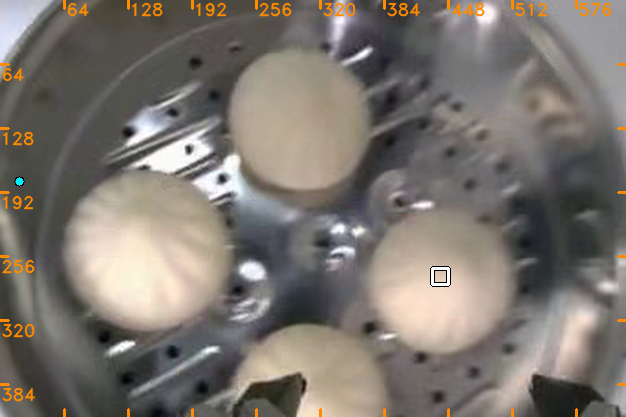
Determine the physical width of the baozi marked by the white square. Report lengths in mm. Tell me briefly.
I'd estimate 73mm.
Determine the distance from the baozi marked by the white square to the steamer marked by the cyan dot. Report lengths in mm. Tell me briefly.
Estimated: 197mm.
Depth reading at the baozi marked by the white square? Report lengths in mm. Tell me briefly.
It's roughly 291mm from the lens.
